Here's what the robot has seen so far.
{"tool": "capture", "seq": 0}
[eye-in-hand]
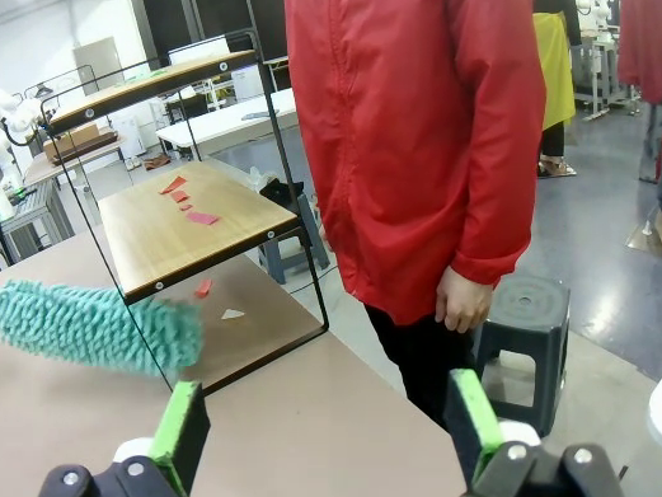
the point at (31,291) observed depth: 48.4cm
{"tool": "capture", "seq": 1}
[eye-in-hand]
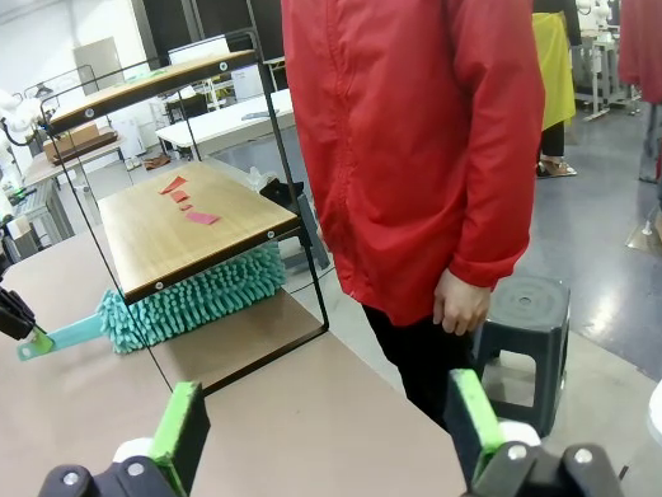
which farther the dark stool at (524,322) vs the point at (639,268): The point at (639,268)
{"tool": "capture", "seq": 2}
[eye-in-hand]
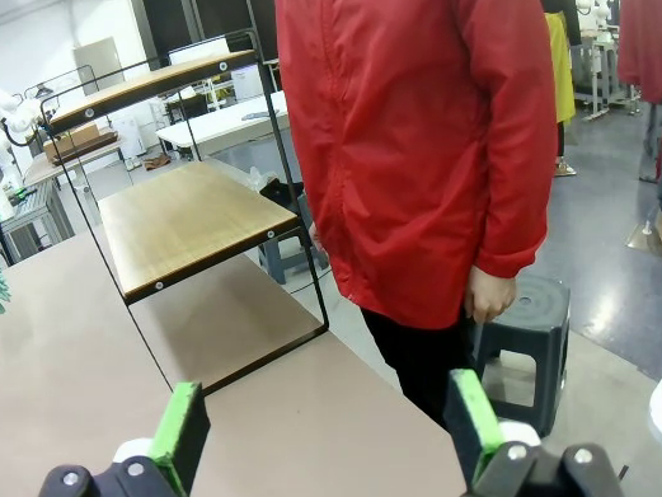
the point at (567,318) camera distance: 113.4cm
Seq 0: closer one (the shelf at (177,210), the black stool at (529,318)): The shelf
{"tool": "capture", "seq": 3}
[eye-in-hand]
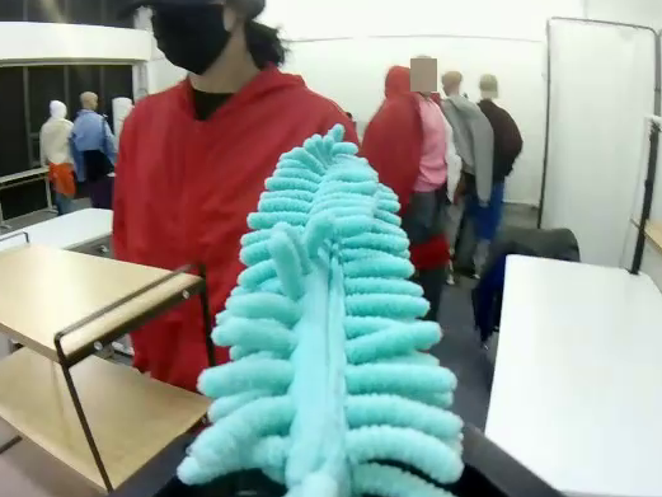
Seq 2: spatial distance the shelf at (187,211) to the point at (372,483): 40.4cm
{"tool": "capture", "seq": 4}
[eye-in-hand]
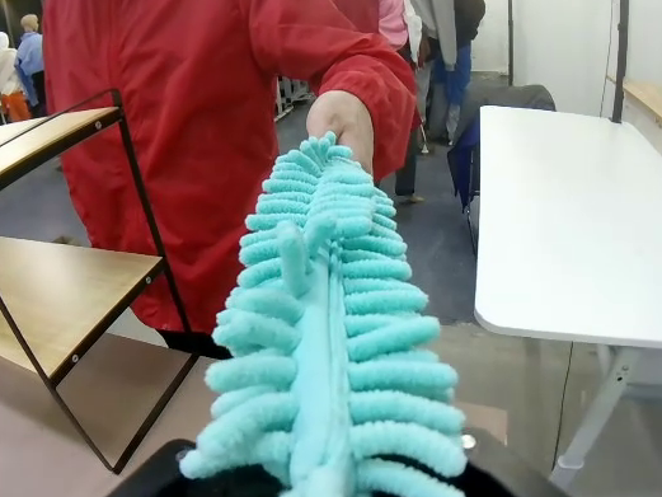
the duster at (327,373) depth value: 9.3cm
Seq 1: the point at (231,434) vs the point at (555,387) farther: The point at (555,387)
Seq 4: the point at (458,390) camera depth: 147.8cm
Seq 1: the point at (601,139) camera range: 308.6cm
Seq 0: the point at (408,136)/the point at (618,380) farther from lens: The point at (618,380)
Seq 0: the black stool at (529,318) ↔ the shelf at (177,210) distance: 91.2cm
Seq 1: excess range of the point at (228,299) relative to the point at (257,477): 25.1cm
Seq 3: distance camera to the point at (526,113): 469.9cm
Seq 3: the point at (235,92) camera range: 72.0cm
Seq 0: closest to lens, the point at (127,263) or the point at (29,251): The point at (127,263)
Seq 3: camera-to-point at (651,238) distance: 186.8cm
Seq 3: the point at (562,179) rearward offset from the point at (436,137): 93.0cm
